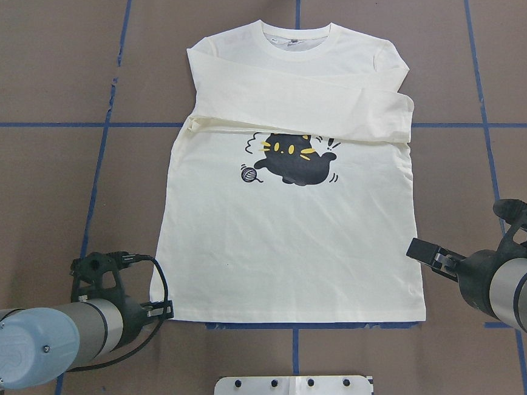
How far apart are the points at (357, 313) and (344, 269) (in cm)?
8.2
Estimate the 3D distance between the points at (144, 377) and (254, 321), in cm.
20.5
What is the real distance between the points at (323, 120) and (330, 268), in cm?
30.8
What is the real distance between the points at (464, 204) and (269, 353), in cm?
46.5
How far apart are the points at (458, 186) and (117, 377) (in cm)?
71.8
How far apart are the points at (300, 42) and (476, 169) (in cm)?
47.7
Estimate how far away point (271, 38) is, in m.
0.973
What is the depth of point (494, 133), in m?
0.894
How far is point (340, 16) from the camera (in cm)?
100.3
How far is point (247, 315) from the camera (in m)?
0.759
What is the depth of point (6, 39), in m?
0.974
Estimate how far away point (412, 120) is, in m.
0.898
